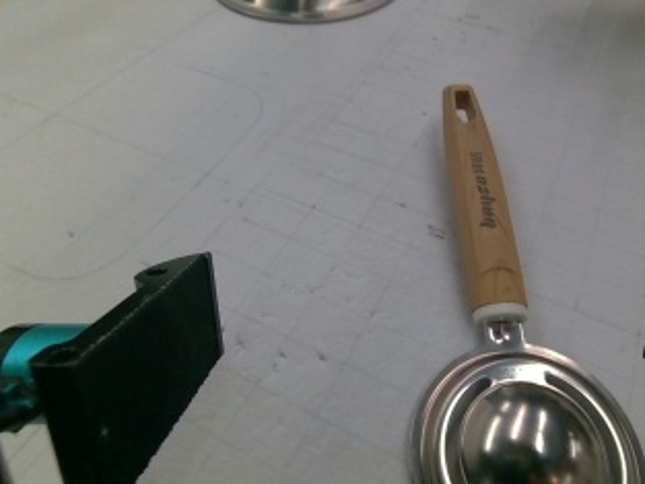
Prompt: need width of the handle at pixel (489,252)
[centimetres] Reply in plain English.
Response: 2.1 centimetres or so.

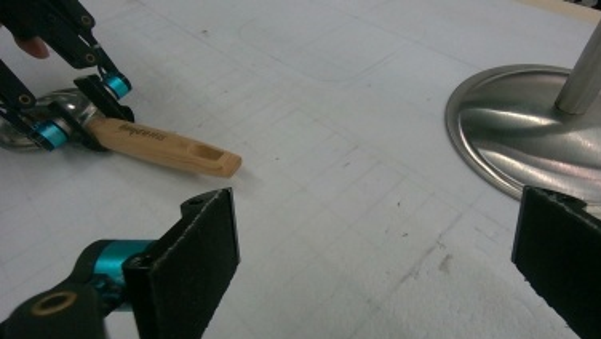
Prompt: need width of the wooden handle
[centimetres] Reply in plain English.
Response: 2.1 centimetres or so.

